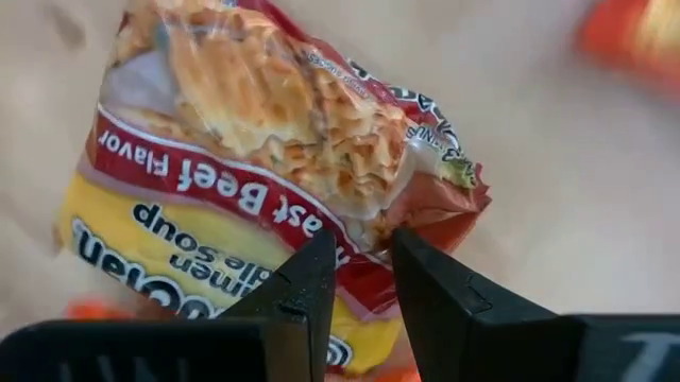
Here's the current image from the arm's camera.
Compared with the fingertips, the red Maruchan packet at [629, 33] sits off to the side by 74 millimetres right.
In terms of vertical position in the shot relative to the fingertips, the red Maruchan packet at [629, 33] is further up.
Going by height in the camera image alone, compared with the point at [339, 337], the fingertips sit higher.
